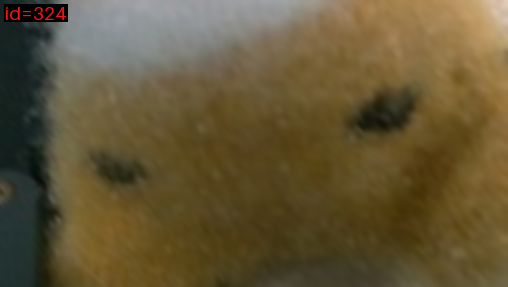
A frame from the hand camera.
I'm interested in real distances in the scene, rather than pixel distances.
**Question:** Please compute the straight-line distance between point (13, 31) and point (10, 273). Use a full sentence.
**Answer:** The straight-line distance between point (13, 31) and point (10, 273) is 2.3 inches.

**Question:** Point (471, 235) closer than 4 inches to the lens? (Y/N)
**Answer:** Y

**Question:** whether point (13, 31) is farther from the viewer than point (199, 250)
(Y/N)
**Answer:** Y

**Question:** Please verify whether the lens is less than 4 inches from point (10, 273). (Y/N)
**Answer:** Y

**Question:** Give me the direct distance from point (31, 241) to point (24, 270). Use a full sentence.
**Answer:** As the crow flies, point (31, 241) to point (24, 270) is 0.2 inches.

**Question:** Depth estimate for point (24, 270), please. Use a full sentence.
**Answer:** The distance from the camera to point (24, 270) is 2.6 inches.

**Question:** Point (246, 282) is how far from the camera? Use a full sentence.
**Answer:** By my estimate, point (246, 282) is 2.7 inches from the camera.

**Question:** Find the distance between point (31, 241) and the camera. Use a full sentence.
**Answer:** The z-distance from the camera to point (31, 241) is 2.8 inches.

